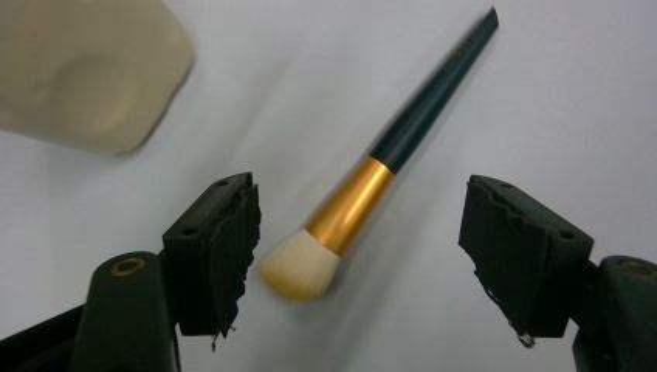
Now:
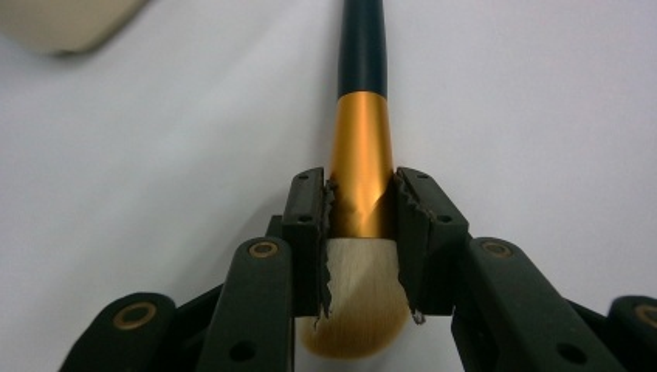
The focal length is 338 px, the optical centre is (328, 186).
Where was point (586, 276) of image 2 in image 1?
hidden
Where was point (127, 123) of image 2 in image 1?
[177, 189]
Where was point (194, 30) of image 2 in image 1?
[208, 109]
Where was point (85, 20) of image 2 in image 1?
[135, 126]
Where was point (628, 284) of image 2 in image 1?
hidden
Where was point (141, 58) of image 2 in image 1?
[175, 138]
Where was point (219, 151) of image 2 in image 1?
hidden
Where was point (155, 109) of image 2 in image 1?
[194, 176]
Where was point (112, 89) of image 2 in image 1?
[159, 165]
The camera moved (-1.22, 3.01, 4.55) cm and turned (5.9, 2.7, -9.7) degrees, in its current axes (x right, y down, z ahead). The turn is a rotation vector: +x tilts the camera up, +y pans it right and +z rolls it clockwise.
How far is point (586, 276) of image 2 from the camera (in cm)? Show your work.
In image 1: hidden, so can't triangulate
Depth by eye ≈ 11.4 cm
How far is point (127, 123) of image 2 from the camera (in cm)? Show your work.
In image 1: (177, 189)
Lens distortion: small
Without the rotation = (177, 189) rotated by (-5.9, -2.7, 9.7) degrees = (156, 197)
Shift in y = 197 − 123 = 74 px
Pixels from centre = 197 − 186 = 11 px
Depth = (focal length × move down − pixels from centre × move ahead) ÷ shift = (338 × 3.01 − 11 × 4.55) ÷ 74 = (1017.38 − 50.05) ÷ 74 = 967.33 ÷ 74 = 13.1 cm
